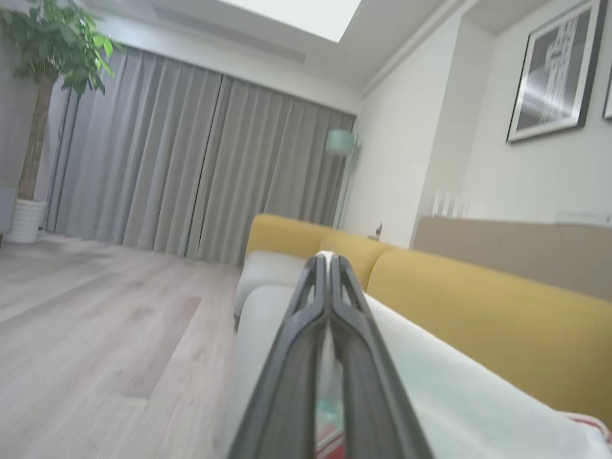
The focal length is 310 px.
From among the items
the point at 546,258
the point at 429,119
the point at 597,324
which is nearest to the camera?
the point at 597,324

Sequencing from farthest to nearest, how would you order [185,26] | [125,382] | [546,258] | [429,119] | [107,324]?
[185,26] → [429,119] → [107,324] → [125,382] → [546,258]

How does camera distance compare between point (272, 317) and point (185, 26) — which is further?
point (185, 26)

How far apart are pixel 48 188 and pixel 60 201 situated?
15.6cm

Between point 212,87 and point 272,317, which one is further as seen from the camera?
point 212,87

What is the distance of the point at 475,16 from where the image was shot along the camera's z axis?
1.851 metres

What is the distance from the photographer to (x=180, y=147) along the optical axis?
11.299 ft

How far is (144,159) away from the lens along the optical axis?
3380 millimetres

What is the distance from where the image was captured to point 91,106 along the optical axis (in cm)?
325.2

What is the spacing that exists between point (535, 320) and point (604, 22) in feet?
4.661

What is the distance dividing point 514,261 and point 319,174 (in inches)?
111.50

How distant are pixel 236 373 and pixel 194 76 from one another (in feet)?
11.142

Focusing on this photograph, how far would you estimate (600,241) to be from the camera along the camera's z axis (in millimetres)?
834

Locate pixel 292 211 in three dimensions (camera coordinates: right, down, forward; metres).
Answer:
(-0.151, -0.213, 3.732)

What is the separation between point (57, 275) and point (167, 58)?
2.453m

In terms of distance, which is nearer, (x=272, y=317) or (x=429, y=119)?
(x=272, y=317)

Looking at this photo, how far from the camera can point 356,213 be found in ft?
9.923

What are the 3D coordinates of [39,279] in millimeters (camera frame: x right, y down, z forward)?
(-1603, 302, 1912)

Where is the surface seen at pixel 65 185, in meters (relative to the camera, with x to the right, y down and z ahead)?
(-2.416, -0.444, 3.244)

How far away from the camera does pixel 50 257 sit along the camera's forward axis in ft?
7.980

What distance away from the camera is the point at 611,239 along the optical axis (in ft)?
2.633

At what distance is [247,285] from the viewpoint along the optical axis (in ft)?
5.807

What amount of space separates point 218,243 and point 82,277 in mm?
1554
